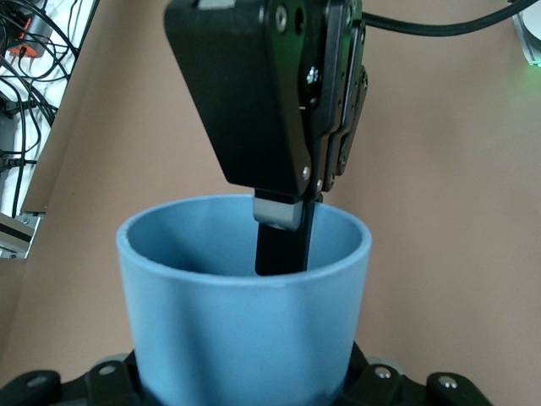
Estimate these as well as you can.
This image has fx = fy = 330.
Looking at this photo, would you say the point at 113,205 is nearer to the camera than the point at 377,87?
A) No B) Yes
B
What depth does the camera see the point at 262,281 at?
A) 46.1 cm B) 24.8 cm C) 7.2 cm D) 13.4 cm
C
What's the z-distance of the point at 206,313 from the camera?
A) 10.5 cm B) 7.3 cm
B
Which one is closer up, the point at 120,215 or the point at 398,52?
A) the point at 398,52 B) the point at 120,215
B
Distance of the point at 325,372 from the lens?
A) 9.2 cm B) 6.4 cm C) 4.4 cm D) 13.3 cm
A
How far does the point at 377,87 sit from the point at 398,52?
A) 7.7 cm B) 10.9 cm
B
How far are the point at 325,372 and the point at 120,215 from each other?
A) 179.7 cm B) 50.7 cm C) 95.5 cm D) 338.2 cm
B
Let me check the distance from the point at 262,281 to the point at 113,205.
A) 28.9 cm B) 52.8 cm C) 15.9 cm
B
